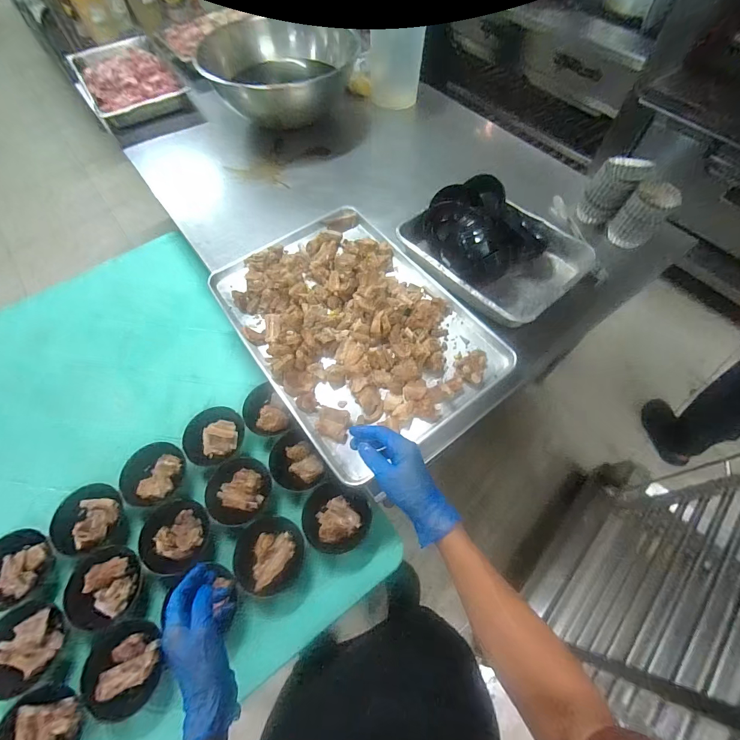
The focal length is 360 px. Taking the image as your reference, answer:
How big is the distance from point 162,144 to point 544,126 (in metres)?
2.16

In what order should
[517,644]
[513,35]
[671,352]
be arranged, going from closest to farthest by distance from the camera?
[517,644] → [671,352] → [513,35]

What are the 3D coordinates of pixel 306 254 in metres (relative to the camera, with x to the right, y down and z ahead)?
(-0.166, -0.301, 0.927)

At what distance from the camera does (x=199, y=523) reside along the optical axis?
75.2cm

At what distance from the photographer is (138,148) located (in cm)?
120.2

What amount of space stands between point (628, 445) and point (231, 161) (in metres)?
1.95

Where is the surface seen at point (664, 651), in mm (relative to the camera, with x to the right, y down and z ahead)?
(518, 495, 626)

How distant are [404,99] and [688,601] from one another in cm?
158.5

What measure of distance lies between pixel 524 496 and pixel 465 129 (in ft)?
4.72

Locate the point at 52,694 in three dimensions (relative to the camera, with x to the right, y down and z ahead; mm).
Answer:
(-532, 544, 597)

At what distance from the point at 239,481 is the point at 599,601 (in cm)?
91.9

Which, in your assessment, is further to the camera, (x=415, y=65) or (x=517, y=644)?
(x=415, y=65)

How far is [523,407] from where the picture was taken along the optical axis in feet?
5.14

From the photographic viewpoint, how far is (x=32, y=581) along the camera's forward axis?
2.223 feet

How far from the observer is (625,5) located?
4.763 ft

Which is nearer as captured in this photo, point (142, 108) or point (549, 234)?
point (549, 234)

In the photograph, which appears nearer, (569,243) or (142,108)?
(569,243)

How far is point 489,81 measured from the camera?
2.13 metres

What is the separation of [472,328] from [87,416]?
965 millimetres

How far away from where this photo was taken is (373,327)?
800mm

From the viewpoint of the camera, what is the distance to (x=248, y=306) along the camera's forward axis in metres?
0.87

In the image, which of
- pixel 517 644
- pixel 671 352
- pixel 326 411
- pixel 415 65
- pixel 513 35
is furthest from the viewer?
pixel 513 35

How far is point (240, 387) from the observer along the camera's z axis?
36.20 inches
